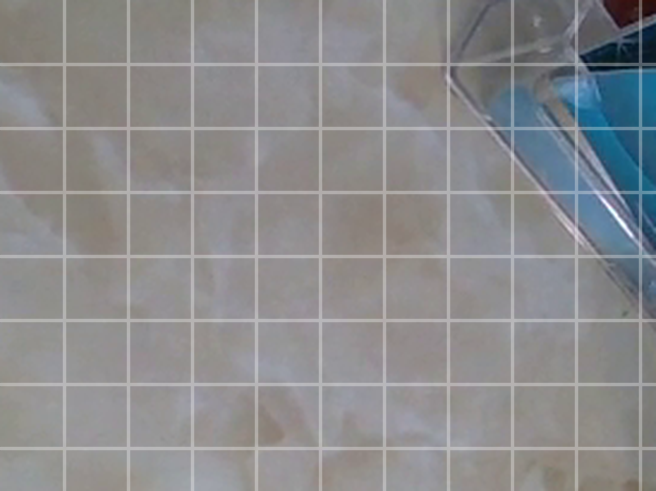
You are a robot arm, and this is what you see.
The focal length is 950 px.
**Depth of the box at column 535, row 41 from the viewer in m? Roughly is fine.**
Roughly 0.20 m.

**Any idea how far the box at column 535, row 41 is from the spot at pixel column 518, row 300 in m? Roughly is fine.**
They're about 0.07 m apart.

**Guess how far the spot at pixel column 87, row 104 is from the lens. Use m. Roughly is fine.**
I'd estimate 0.16 m.

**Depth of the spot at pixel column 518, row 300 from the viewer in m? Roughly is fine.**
The spot at pixel column 518, row 300 sits about 0.24 m away.

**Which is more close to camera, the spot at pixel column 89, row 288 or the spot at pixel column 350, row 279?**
Closer: the spot at pixel column 89, row 288

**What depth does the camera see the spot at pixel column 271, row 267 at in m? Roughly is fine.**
The camera is 0.19 m from the spot at pixel column 271, row 267.

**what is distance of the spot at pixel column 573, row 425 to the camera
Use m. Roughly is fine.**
I'd estimate 0.25 m.

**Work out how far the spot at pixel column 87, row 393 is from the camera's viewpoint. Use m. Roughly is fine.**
Maybe 0.17 m.

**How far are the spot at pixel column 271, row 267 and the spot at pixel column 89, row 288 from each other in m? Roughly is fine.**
Straight line: 0.04 m.

